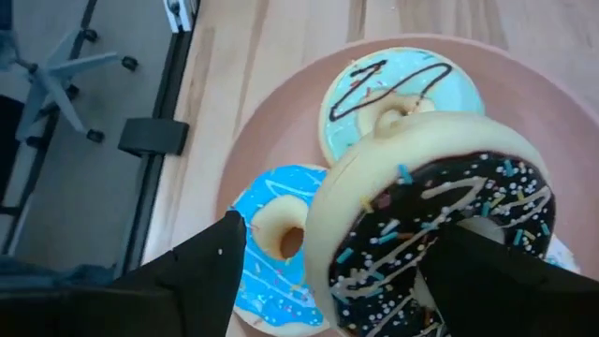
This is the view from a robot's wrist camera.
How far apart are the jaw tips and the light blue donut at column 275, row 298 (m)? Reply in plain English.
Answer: Something like 0.040 metres.
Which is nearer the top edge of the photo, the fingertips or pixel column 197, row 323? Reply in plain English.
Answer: The fingertips are nearer the top of the photo than pixel column 197, row 323.
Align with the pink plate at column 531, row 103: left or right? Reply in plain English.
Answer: For the pink plate at column 531, row 103, it's right.
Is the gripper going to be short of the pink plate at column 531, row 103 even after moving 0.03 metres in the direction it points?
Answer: Yes.
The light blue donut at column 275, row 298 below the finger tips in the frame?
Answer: Yes.
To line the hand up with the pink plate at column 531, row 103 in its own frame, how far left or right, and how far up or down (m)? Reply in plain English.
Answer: Go 0.096 metres right and 0.037 metres up.
